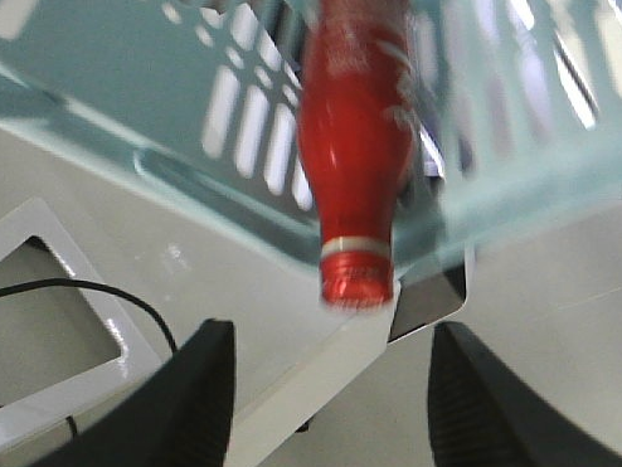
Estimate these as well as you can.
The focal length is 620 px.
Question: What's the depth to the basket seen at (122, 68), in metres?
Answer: About 0.260 m.

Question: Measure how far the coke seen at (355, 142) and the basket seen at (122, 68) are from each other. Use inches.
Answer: Around 4.0 in.

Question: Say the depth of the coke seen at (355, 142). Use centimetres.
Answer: I'd say 24.8 cm.

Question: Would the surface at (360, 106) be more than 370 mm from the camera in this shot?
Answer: Nope

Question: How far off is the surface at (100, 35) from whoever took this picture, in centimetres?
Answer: It's 26.0 cm away.

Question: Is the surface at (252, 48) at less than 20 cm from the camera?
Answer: Nope

